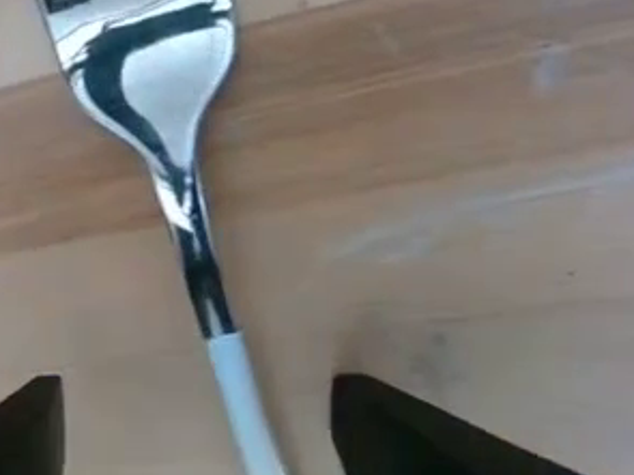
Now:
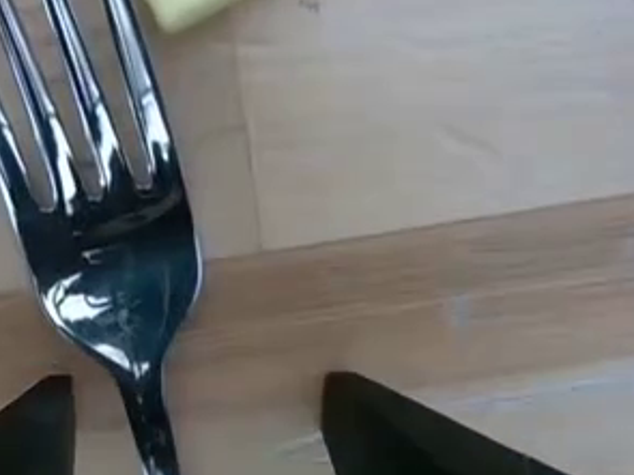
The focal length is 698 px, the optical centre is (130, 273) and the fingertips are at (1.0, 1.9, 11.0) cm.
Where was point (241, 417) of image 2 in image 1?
[293, 207]
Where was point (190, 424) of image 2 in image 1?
[234, 216]
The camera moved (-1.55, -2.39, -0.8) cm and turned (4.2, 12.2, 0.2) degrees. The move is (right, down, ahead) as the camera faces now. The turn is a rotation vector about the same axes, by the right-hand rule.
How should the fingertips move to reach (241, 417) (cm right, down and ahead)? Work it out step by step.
In image 1: (293, 207)
Lens distortion: small
With the camera's turn undone = (293, 207) rotated by (-4.2, -12.2, -0.2) degrees = (141, 259)
Shift in y = 259 − 417 = -158 px
Pixels from centre = 259 − 273 = -14 px
Depth = (focal length × move down − pixels from centre × move ahead) / shift = (698 × (-2.39) − (-14) × (-0.8)) / (-158) = (-1668.22 − 11.2) / (-158) = -1679.42 / (-158) = 10.6 cm
Right of the camera = (x − centre x) × depth / focal length = (241 − 130) × 10.6 / 698 = 1.7 cm
Down from the camera = (y − centre y) × depth / focal length = (417 − 273) × 10.6 / 698 = 2.2 cm
From the fingertips = (right, down, depth) − fingertips = (1.7, 2.2, 10.6) − (1.0, 1.9, 11.0) = (0.7, 0.3, -0.4) cm
If I closed now, would that point be between the fingertips? yes
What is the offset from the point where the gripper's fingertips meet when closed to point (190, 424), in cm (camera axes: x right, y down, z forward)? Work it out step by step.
In image 1: (234, 216)
Lens distortion: small
With the camera's turn undone = (234, 216) rotated by (-4.2, -12.2, -0.2) degrees = (84, 268)
Shift in y = 268 − 424 = -156 px
Pixels from centre = 268 − 273 = -5 px
Depth = (focal length × move down − pixels from centre × move ahead) / shift = (698 × (-2.39) − (-5) × (-0.8)) / (-156) = (-1668.22 − 4) / (-156) = -1672.22 / (-156) = 10.7 cm
Right of the camera = (x − centre x) × depth / focal length = (190 − 130) × 10.7 / 698 = 0.9 cm
Down from the camera = (y − centre y) × depth / focal length = (424 − 273) × 10.7 / 698 = 2.3 cm
From the fingertips = (right, down, depth) − fingertips = (0.9, 2.3, 10.7) − (1.0, 1.9, 11.0) = (-0.1, 0.4, -0.3) cm
If I closed now, would that point be between the fingertips? yes
